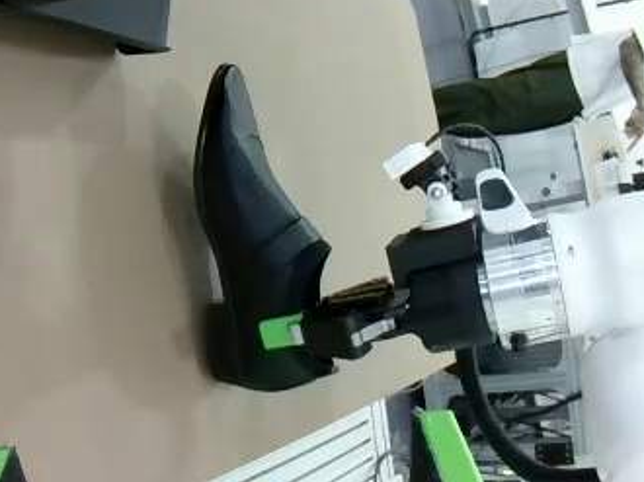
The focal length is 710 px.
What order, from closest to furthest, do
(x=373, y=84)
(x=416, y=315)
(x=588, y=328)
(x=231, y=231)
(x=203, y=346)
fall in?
(x=588, y=328) → (x=416, y=315) → (x=231, y=231) → (x=203, y=346) → (x=373, y=84)

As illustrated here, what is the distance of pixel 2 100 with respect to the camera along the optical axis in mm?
460

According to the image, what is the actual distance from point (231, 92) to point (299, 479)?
22.35 inches

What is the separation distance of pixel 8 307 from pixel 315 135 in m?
0.452

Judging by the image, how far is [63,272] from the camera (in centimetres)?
48.9

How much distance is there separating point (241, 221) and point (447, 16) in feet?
13.022

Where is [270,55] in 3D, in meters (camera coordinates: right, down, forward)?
(-0.053, -0.202, 0.758)

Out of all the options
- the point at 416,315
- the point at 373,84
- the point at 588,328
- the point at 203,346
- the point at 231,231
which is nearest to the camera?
the point at 588,328

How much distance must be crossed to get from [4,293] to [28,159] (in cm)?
10.0

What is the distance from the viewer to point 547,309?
18.38 inches

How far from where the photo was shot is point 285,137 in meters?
0.761

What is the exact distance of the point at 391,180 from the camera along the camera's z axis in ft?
3.157

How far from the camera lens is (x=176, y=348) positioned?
0.577 meters

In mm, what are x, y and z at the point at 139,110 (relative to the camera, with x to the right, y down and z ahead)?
(-152, -111, 578)

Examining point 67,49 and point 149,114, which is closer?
point 67,49

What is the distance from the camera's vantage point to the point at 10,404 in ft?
1.421

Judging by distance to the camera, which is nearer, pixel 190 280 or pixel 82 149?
pixel 82 149

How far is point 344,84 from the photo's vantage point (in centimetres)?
89.6

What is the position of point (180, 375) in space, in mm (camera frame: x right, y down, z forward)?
(-116, 112, 576)

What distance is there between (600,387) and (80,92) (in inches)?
17.28

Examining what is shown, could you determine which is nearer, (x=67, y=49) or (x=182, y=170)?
(x=67, y=49)

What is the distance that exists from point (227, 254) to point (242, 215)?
35mm

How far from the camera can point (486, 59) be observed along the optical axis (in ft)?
14.820
